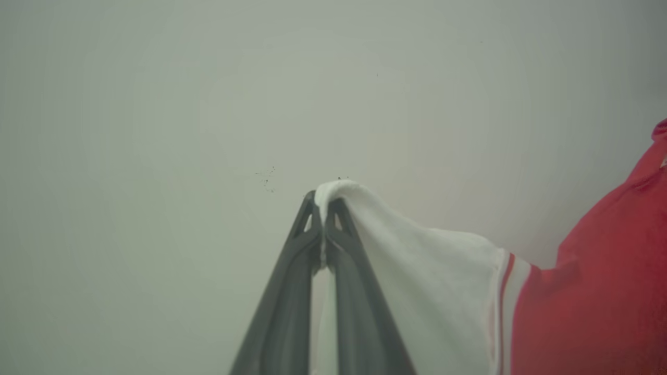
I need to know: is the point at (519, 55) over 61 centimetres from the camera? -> No.
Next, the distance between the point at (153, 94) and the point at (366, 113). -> About 32.3 centimetres.
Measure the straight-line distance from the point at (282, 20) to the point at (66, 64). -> About 34.1 centimetres.
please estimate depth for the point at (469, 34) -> About 38.7 centimetres.
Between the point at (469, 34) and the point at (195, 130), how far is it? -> About 44.6 centimetres.
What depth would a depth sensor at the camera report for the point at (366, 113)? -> About 39.8 centimetres.
